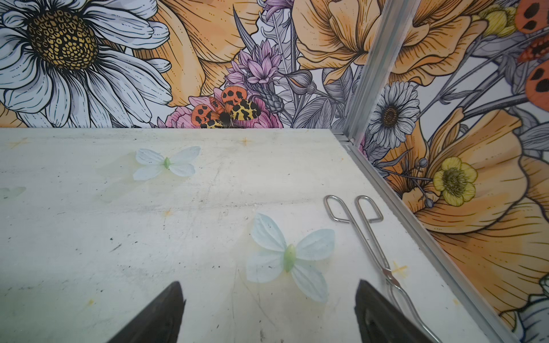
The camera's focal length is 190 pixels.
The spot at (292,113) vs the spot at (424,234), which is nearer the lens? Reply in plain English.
Between the spot at (424,234) and the spot at (292,113), the nearer to the camera turns out to be the spot at (424,234).

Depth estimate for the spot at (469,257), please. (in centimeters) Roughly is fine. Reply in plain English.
The spot at (469,257) appears at a camera distance of 26 centimetres.

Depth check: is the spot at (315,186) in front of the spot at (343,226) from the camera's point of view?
nope

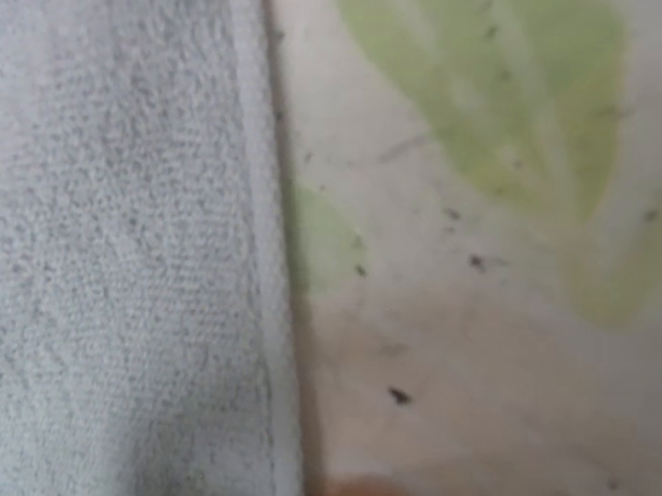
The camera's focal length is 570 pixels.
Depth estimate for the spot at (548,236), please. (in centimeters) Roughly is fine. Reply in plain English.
The spot at (548,236) appears at a camera distance of 8 centimetres.

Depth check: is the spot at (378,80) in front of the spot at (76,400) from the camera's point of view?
yep

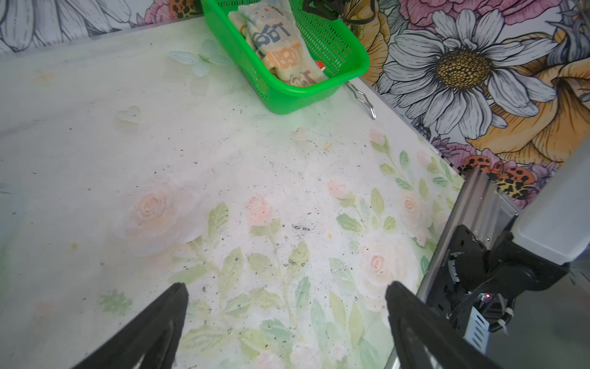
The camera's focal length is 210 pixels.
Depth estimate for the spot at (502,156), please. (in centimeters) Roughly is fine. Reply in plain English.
The spot at (502,156) appears at a camera distance of 51 centimetres.

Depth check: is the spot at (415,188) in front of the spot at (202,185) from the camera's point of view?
nope

